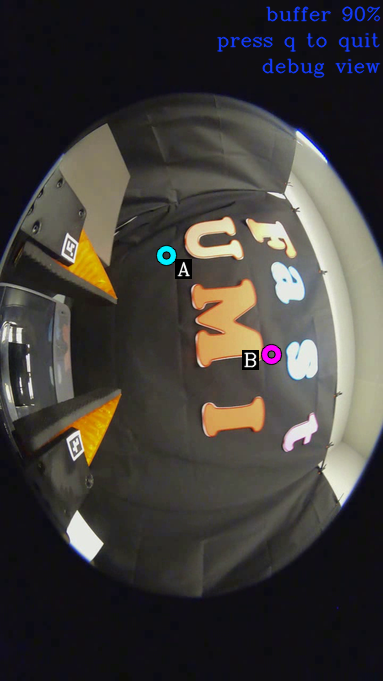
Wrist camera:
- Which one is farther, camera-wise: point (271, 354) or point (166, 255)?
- Point (166, 255).
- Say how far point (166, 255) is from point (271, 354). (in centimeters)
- 78.0cm.
